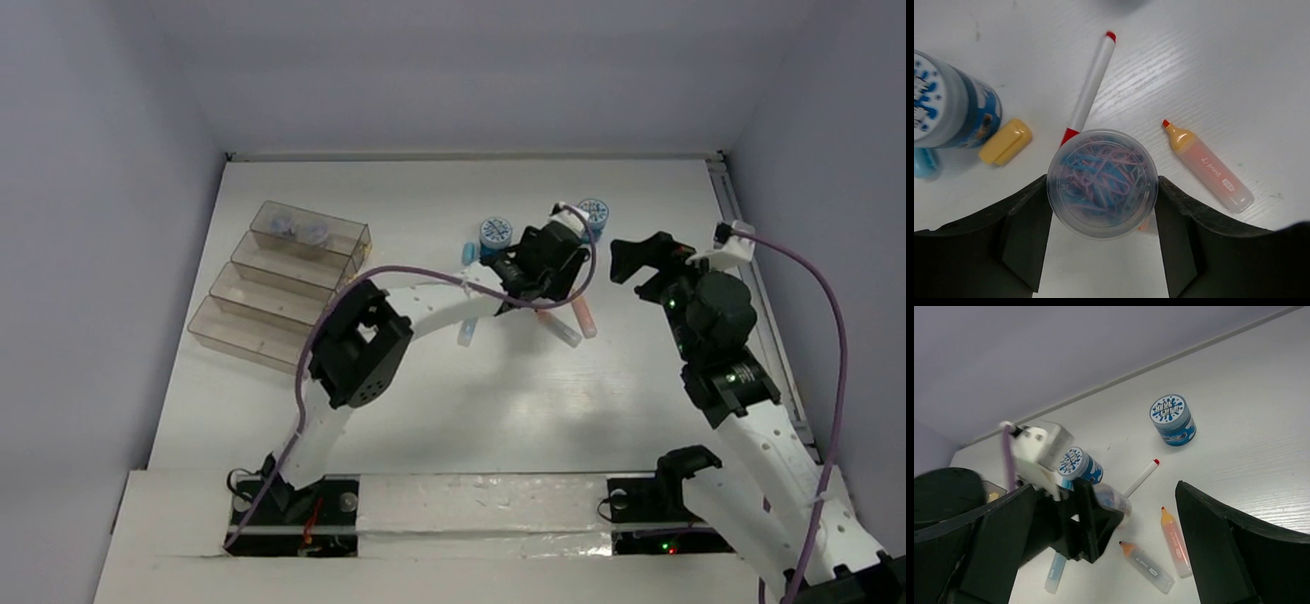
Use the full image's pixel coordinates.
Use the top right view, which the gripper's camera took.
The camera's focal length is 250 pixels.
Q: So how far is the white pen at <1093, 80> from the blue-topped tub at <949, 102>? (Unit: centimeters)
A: 11.1
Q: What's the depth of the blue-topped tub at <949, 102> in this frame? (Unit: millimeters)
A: 155
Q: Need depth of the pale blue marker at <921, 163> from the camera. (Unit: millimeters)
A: 209
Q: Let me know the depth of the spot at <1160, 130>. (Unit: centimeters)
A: 21.9
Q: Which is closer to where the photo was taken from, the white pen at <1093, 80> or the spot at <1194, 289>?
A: spot at <1194, 289>
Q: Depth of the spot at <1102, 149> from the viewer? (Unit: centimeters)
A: 13.1
